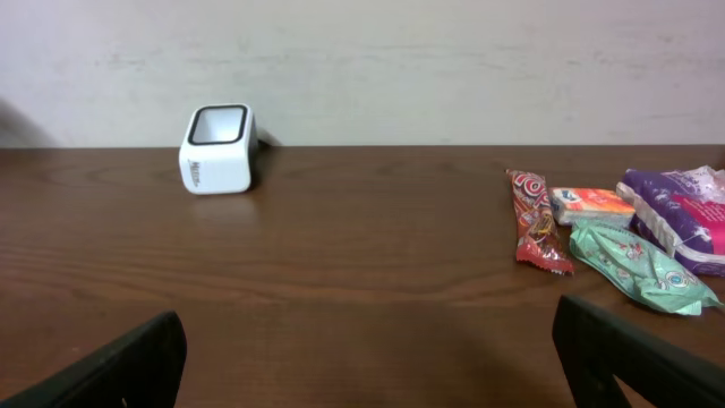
Ignoring left-right and up-down, how far ahead of the fingers along the gripper's axis is the small packet @ (648, 275)? (Unit: millimetres) Use a full sentence. The approach-axis offset between the TCP and the small packet @ (648, 275) is 176mm.
which way to nudge the arm for the small packet @ (648, 275), left or right
Use a full sentence. The small packet @ (648, 275) is positioned to the gripper's right.
how much further does the gripper need to advance to be level with the snack bar wrapper @ (539, 251)
(Unit: millimetres) Use a full sentence. The forward distance from the fingertips along the gripper's axis to the snack bar wrapper @ (539, 251) is 223mm.
Right or left: which way to slide the gripper toward the snack bar wrapper @ (539, 251)? Use a full sentence. To center on the snack bar wrapper @ (539, 251), the arm must translate right.
